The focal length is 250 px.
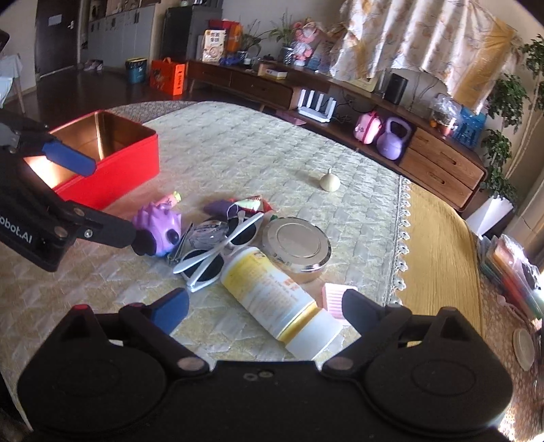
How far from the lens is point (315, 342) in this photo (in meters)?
0.17

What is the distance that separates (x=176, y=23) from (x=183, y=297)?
2713mm

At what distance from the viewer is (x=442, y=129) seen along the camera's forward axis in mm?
1196

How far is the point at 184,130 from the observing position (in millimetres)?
451

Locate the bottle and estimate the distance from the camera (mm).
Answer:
(272, 296), 189 mm

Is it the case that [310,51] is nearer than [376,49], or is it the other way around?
[376,49]

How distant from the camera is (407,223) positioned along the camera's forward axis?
0.38 metres

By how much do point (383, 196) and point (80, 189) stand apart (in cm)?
46.3

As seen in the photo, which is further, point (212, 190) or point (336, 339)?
point (212, 190)

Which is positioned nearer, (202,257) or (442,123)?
(202,257)

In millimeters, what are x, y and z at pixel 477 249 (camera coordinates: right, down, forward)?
(426, 35, 381)

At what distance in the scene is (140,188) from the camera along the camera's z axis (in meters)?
0.31

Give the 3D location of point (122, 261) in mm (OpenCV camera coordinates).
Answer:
(-146, 30, 225)

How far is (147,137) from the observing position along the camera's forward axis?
28.4 centimetres

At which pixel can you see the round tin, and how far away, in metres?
(296,245), 0.258 metres

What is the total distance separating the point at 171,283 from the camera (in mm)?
224

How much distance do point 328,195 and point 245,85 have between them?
1.74 meters

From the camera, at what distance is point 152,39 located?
6.452ft

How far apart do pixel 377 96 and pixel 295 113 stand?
60.2 centimetres
